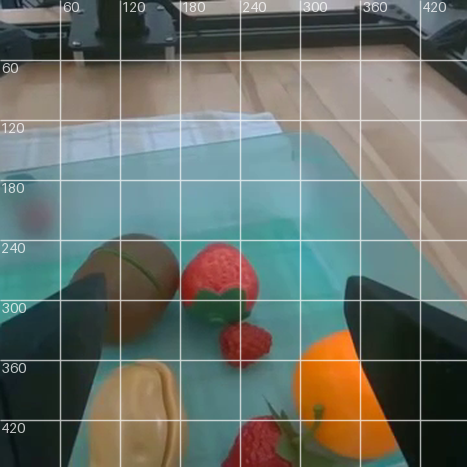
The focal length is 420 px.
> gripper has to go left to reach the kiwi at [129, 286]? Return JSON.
{"result": true}
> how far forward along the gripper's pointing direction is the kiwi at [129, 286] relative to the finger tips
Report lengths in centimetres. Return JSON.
{"result_cm": 9}
